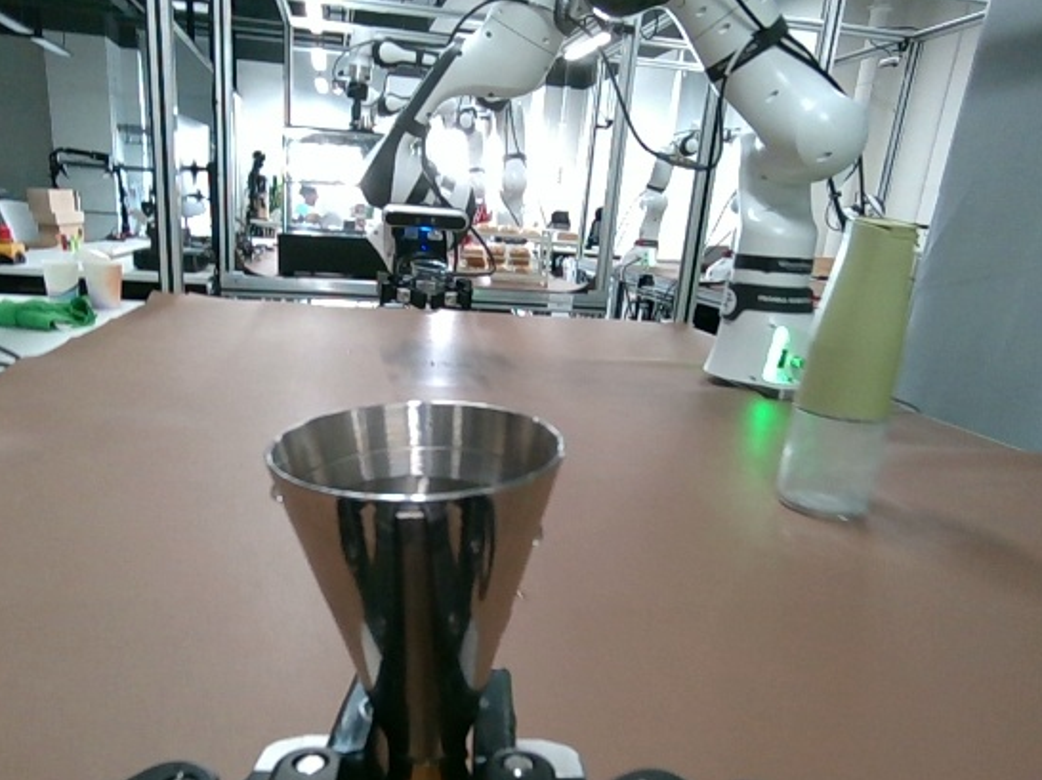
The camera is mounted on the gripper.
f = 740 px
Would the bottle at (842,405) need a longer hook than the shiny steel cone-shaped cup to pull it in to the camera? yes
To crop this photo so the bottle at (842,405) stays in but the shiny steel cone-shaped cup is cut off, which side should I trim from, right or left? left
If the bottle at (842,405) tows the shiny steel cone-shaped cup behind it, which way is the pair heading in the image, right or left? right
